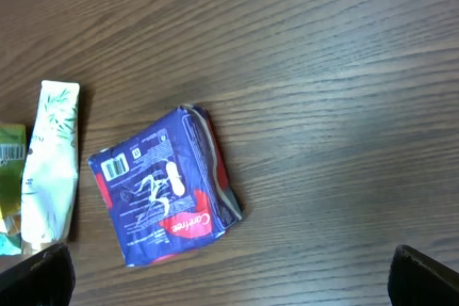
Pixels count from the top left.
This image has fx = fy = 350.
[request] fingertips to the purple pack seen at <160, 172> under 20 in? (Y/N)
[reply] Y
